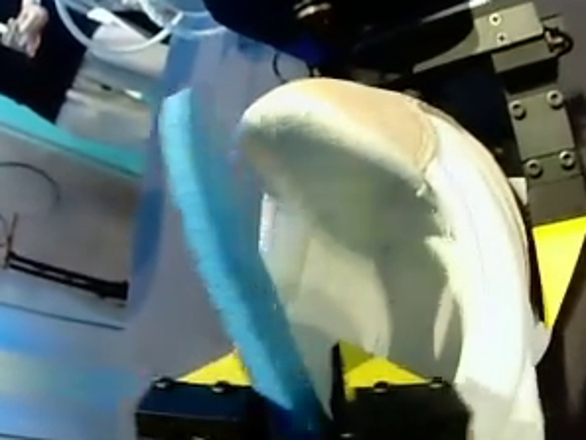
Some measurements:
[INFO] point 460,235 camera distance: 3.6in.
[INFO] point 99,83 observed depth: 46.7in.
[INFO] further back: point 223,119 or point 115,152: Point 115,152.
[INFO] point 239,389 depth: 3.5in.
